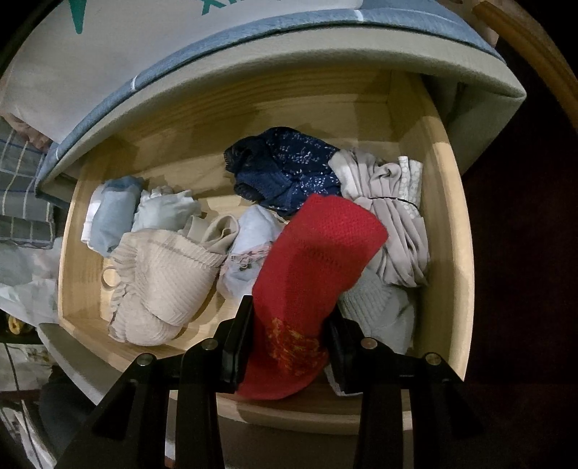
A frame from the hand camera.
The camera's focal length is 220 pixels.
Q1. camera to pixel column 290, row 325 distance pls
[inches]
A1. Approx. 3.6 inches.

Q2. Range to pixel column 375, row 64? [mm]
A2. Approx. 62 millimeters.

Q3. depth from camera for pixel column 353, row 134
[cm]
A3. Approx. 19.0 centimeters.

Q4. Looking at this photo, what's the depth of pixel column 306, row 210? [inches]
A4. Approx. 3.7 inches.

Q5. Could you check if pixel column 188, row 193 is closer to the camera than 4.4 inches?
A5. Nope.

